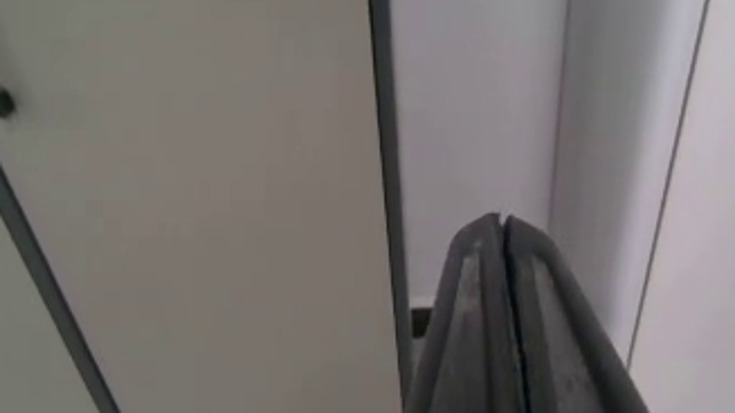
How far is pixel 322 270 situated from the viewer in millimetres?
581

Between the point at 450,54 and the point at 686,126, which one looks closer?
the point at 686,126

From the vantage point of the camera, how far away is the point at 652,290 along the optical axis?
59.9cm

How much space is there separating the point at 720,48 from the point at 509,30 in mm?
318

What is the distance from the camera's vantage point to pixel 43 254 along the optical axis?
0.576 m

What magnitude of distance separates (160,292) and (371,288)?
0.166m

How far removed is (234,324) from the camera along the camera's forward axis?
614 millimetres

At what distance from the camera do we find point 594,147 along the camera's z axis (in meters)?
0.663

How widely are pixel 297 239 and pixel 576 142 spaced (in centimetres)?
31.9

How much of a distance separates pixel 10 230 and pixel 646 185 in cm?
47.3

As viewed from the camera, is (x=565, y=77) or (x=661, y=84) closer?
(x=661, y=84)

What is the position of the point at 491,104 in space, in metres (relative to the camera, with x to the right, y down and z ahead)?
(0.140, -0.113, 0.825)

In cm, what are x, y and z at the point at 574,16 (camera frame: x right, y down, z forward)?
(20.2, -18.4, 71.4)

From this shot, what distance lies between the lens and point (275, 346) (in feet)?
2.065

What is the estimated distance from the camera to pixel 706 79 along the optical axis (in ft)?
1.608

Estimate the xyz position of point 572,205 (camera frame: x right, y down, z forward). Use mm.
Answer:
(216, -1, 760)

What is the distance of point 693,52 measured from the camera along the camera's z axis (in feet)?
1.586

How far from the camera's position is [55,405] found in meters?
0.667

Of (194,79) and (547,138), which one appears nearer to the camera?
(194,79)

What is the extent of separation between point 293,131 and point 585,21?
1.059ft

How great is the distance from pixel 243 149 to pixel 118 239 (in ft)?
0.418
